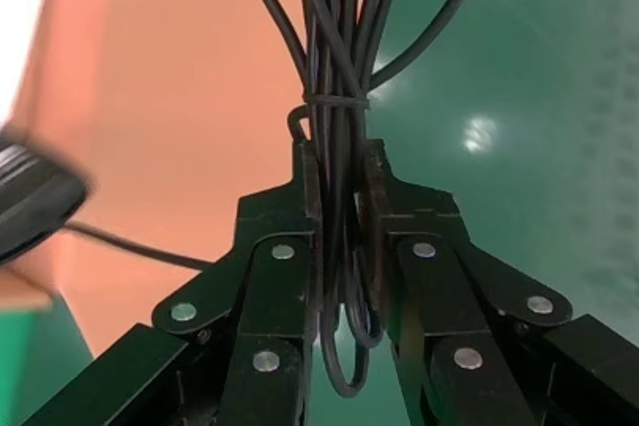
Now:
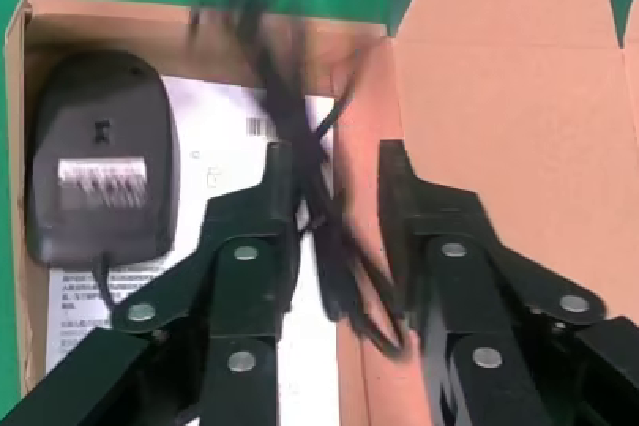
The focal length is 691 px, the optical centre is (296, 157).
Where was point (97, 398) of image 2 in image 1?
on the gripper
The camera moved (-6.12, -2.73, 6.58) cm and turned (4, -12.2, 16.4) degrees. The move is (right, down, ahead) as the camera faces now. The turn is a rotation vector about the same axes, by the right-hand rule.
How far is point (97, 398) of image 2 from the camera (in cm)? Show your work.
Match in image 1: it moves with the camera, so can't triangulate
Depth by eye ≈ 8.2 cm
